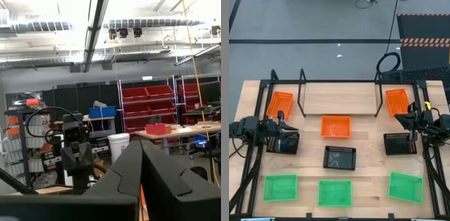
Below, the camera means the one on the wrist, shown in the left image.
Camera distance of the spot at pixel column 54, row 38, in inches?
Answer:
Approximately 173.6 inches.
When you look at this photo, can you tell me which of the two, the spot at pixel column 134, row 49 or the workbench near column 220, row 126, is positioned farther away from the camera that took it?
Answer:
That would be the spot at pixel column 134, row 49.
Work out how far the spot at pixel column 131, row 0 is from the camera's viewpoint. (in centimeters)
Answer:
Estimated at 370.8 centimeters.
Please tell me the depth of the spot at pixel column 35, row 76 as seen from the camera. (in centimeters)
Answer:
Estimated at 514.3 centimeters.
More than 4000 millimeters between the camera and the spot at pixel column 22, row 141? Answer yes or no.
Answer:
No.
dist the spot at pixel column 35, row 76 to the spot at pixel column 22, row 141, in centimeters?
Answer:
It comes to 284.8 centimeters.
